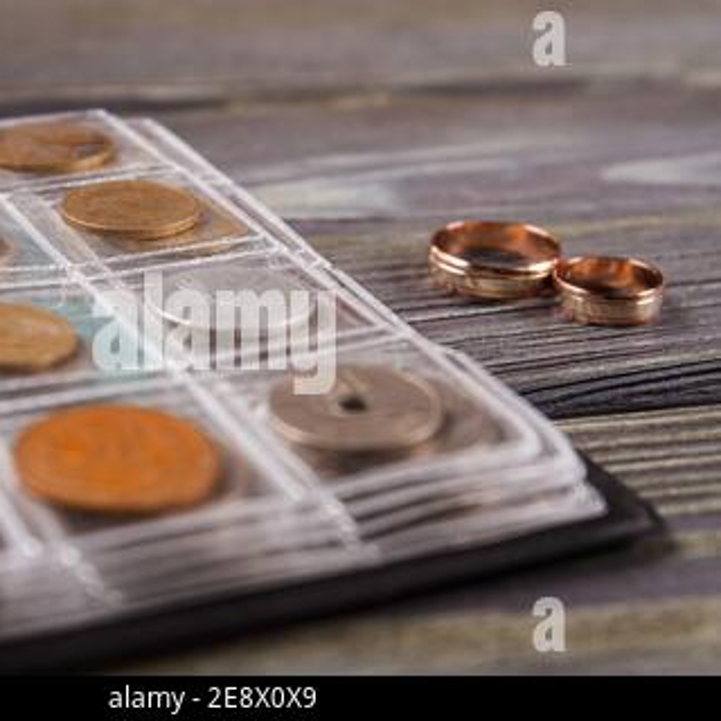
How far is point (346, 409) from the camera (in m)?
0.333
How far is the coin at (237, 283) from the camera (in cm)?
36.5
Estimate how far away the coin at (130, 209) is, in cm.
39.7
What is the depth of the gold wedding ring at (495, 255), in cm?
40.4
